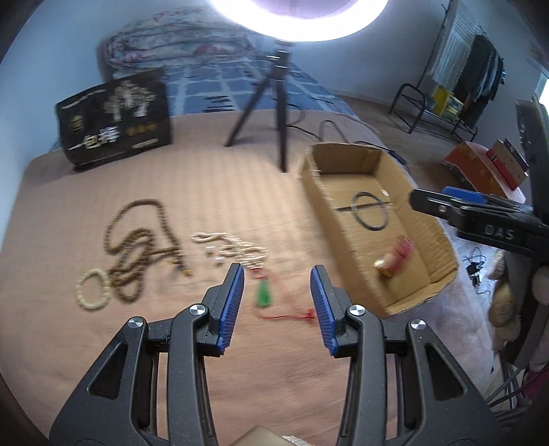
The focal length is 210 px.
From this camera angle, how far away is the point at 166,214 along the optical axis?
0.887 feet

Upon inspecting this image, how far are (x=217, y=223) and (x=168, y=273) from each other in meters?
0.093

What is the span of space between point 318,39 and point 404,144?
1.382 meters

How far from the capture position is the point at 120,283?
0.650ft

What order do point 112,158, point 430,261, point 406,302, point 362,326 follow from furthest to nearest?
point 112,158, point 430,261, point 406,302, point 362,326

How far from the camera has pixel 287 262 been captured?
259mm

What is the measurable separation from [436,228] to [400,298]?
0.402 ft

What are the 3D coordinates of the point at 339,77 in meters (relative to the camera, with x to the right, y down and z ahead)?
(0.551, -1.204, 1.483)

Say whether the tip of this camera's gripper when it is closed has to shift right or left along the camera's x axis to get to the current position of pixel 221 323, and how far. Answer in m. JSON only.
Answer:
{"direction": "left", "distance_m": 0.020}

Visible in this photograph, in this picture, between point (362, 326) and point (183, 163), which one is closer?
point (362, 326)

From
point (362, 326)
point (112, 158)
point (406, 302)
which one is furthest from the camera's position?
point (112, 158)

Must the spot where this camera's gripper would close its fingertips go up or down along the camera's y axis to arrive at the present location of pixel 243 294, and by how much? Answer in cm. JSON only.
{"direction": "down", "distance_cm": 5.3}

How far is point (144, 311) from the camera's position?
0.623 ft

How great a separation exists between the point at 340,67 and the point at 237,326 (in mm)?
1920

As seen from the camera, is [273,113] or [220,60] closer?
[273,113]

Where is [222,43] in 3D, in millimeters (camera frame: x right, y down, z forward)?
(-248, -810, 719)

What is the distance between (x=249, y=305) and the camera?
0.718ft

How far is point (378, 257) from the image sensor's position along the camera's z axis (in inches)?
10.80

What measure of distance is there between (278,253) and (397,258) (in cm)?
15.3

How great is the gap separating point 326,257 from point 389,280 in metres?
0.099

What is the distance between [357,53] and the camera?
128.7cm

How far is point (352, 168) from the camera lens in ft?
1.205

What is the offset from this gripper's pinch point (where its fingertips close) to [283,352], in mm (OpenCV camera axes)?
(9, 111, 62)

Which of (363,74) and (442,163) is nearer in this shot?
(442,163)

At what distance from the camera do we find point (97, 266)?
0.202 metres

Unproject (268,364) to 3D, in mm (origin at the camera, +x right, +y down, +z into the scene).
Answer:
(-8, 155, 183)

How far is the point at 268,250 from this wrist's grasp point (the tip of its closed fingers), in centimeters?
13.4
